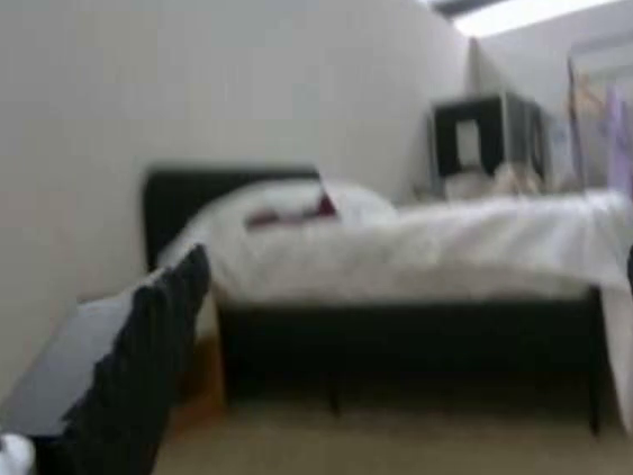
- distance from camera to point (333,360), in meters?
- roughly 2.140 m
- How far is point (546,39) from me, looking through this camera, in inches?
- roughly 226.5 in
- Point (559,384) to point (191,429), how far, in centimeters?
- roughly 139.6 cm
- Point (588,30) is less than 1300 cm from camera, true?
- yes
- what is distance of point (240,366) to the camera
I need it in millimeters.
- roughly 2399 mm
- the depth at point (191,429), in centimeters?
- roughly 220.8 cm
